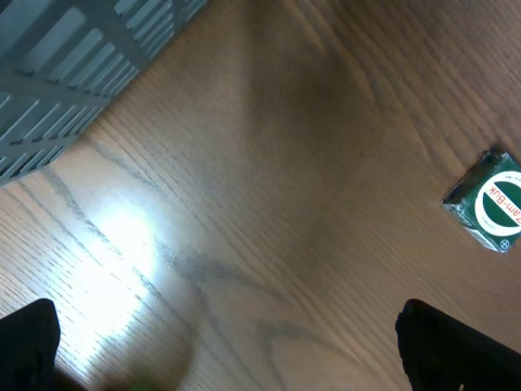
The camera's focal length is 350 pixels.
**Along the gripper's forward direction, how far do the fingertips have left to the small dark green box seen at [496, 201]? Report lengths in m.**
Moving straight along its axis, the tool tip reaches the level of the small dark green box seen at [496, 201] after 0.196 meters.

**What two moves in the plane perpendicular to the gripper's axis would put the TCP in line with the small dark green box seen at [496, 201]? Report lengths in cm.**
The alignment correction needed for the small dark green box seen at [496, 201] in the gripper's frame is 23.2 centimeters right and 6.3 centimeters down.

